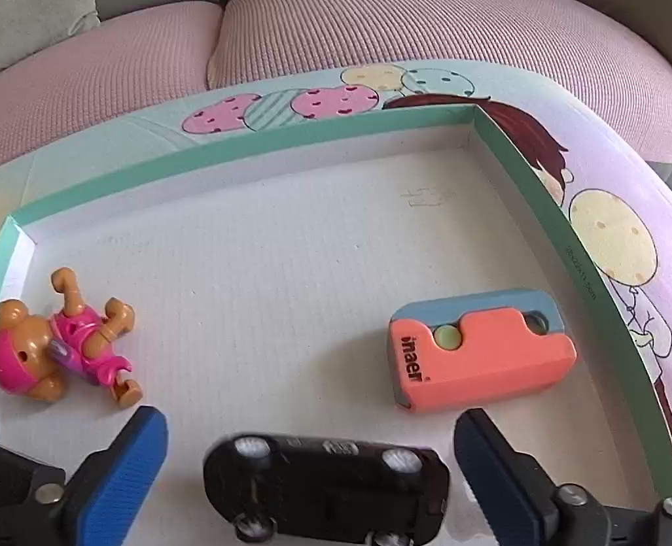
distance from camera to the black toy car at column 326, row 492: 10 centimeters
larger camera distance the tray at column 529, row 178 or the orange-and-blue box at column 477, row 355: the tray
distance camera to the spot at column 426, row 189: 21 centimeters
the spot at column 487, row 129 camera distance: 20 centimeters
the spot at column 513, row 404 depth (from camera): 14 centimeters
